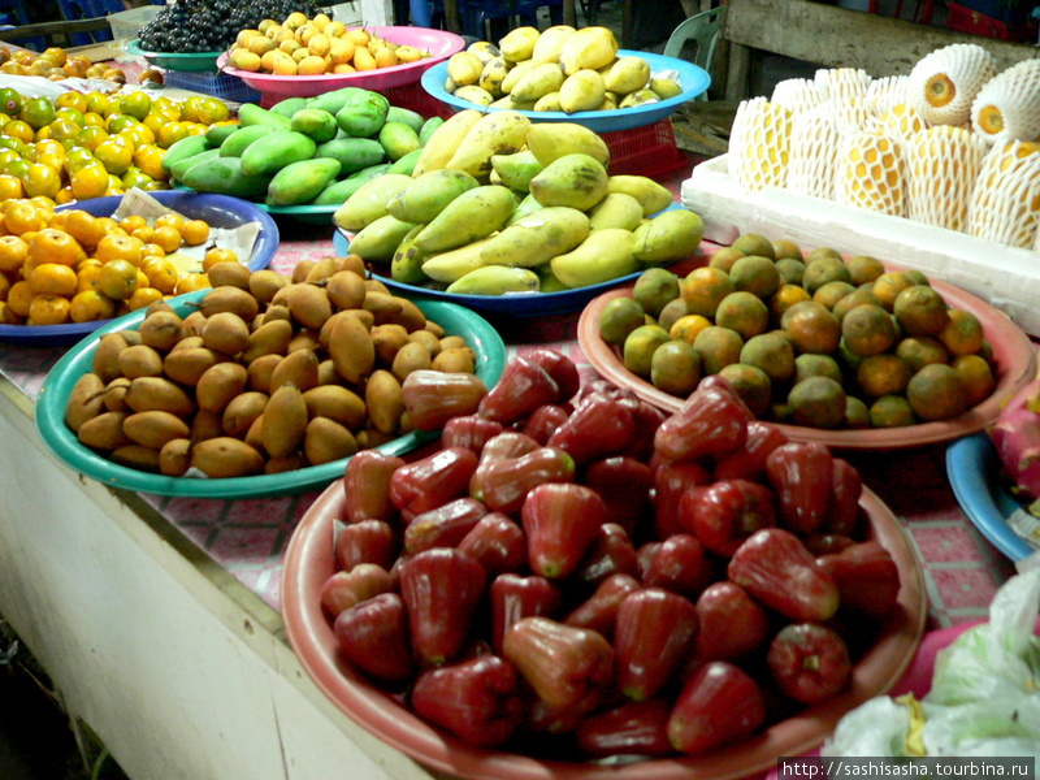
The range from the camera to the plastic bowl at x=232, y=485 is 1.17m.
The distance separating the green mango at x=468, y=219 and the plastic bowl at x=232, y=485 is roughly 0.44m.
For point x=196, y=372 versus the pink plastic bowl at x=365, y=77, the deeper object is the pink plastic bowl at x=365, y=77.
